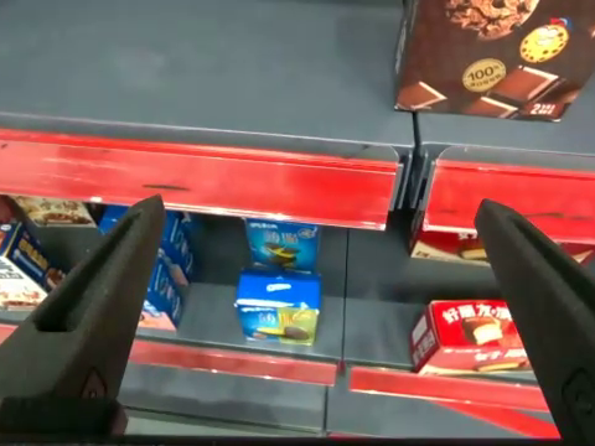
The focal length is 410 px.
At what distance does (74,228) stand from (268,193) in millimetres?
503

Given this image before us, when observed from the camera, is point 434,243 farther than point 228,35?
Yes

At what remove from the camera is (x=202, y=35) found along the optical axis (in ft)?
0.842

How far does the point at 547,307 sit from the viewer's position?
0.298 ft

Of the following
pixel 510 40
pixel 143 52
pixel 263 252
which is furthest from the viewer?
pixel 263 252

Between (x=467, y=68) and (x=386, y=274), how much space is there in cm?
43.0

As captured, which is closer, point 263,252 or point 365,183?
point 365,183

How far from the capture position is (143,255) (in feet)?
0.343

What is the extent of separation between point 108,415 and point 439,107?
0.201 meters

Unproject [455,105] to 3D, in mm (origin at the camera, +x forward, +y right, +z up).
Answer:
(208, 81, 60)

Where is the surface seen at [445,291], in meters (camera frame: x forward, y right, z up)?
(0.577, 0.210, -0.098)

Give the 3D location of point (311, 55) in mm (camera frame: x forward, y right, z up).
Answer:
(245, 8, 101)

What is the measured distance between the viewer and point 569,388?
3.27 inches

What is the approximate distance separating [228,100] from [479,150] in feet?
0.437

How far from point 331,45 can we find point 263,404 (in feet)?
2.036

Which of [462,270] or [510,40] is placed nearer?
[510,40]

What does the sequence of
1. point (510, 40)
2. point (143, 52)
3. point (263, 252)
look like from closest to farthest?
point (510, 40) → point (143, 52) → point (263, 252)

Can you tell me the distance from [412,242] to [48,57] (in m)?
0.497

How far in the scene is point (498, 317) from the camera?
455mm

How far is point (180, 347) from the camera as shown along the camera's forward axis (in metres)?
0.526

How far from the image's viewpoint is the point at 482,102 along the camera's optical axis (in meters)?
0.205

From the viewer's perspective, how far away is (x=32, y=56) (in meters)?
0.246

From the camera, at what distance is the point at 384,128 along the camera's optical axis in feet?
0.690
